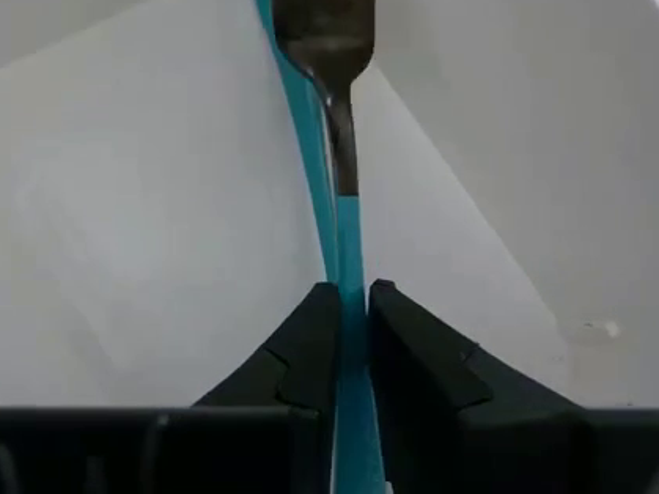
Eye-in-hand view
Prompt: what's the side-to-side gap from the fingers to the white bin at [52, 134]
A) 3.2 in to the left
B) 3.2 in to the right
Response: A

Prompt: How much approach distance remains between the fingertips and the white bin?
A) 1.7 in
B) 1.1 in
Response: A

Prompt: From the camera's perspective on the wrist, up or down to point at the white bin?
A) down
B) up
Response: B

